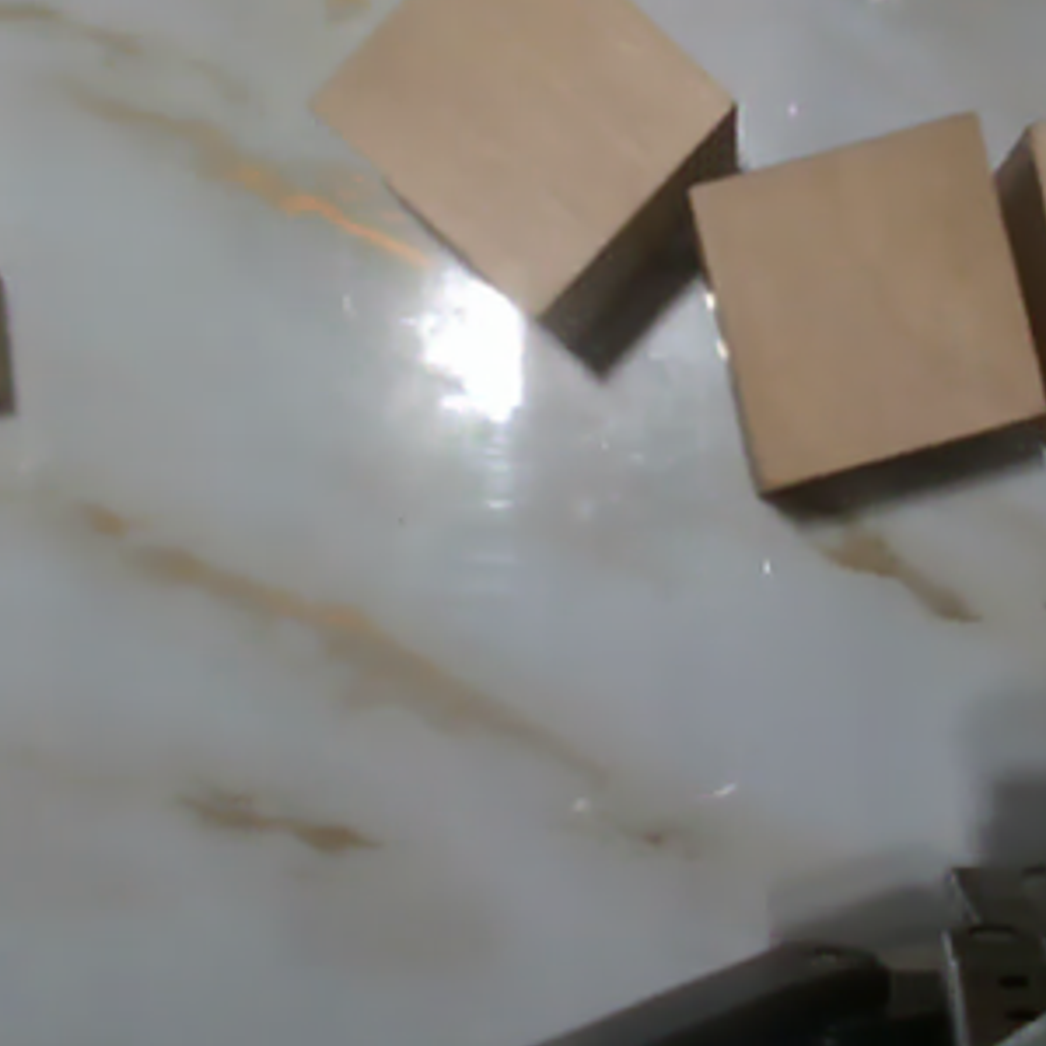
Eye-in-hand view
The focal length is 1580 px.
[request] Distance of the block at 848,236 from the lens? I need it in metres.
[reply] Approximately 0.305 m.
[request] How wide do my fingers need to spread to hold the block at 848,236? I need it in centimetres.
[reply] The block at 848,236: about 5.7 cm.
